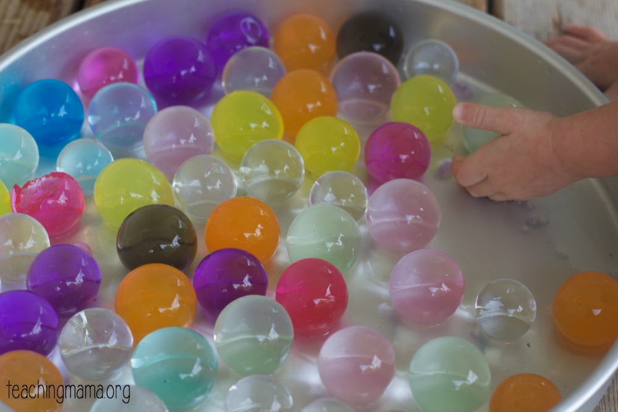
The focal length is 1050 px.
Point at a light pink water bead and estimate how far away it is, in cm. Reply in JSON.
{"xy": [356, 364], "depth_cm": 55.0}
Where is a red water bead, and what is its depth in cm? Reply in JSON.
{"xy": [313, 296], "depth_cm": 57.8}
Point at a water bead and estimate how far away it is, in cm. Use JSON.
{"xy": [129, 189], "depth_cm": 62.3}
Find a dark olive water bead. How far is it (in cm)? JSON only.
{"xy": [157, 238], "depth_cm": 59.8}
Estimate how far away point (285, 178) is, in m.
0.645
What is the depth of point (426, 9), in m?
0.761
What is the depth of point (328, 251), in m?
0.609
